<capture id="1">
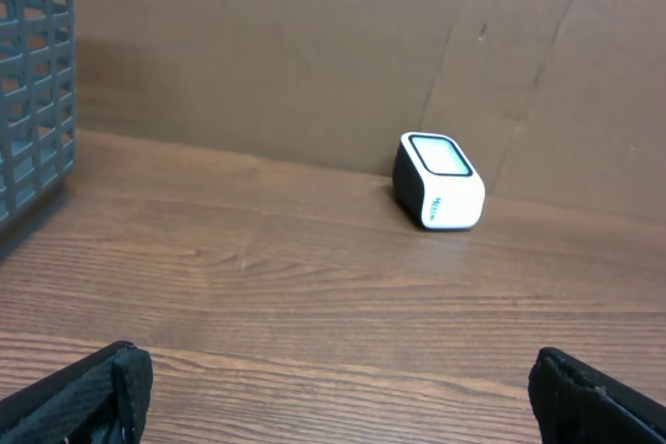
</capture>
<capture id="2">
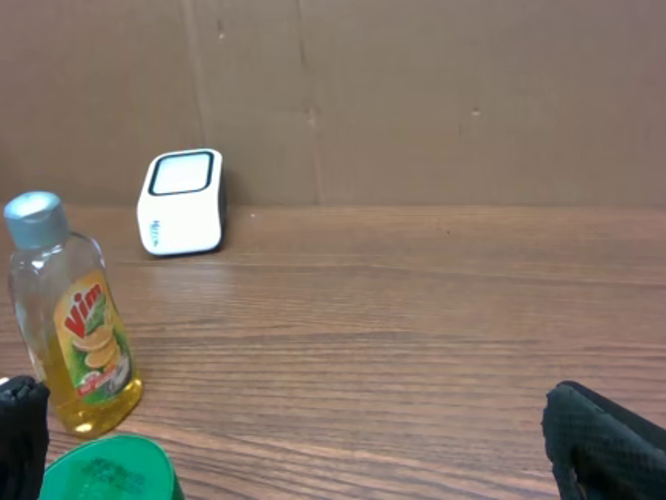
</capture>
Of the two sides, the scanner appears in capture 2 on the left.
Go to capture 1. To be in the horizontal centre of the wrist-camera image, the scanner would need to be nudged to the left.
